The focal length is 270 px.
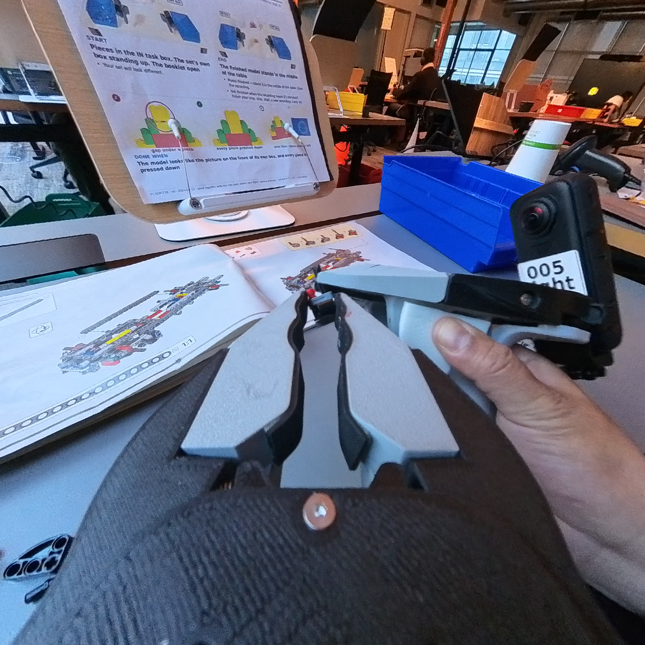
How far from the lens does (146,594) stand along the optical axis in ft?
0.133

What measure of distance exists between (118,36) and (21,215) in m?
1.637

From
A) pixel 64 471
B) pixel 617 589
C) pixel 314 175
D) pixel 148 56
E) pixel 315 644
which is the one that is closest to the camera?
pixel 315 644

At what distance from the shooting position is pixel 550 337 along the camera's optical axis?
0.467ft

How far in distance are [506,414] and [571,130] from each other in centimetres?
555.1

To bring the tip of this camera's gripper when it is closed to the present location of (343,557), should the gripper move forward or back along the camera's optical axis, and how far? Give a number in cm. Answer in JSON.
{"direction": "back", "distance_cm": 10.8}

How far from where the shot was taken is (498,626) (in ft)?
0.125

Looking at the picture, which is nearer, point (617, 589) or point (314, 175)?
point (617, 589)

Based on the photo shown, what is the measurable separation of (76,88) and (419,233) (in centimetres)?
48.1

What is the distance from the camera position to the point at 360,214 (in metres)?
0.568

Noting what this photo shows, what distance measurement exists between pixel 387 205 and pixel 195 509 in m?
0.597

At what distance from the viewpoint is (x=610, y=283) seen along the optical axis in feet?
0.539

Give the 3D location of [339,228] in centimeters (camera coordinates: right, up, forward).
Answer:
(3.0, 16.9, 48.6)

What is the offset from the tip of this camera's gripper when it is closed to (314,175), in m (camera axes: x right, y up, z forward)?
(-0.012, 0.222, 0.283)

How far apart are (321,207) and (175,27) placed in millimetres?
328

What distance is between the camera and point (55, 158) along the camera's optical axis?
2464mm

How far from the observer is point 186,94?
31.9cm

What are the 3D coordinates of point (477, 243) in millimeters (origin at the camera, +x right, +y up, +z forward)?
(225, 114, 392)

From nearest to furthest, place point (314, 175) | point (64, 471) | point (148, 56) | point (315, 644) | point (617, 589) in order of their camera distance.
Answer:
1. point (315, 644)
2. point (617, 589)
3. point (64, 471)
4. point (148, 56)
5. point (314, 175)

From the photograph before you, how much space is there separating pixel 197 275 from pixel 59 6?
0.263m

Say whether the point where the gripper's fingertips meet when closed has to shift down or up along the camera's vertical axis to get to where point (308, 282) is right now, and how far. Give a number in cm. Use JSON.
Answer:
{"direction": "up", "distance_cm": 3.6}

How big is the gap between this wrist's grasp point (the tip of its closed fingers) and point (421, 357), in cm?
7.5

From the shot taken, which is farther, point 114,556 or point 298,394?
point 298,394

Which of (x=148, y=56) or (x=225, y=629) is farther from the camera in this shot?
(x=148, y=56)

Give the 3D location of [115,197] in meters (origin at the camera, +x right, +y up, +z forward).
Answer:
(-0.223, 0.134, 0.290)

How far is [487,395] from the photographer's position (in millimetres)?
135

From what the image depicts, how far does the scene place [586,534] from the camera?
4.70 inches
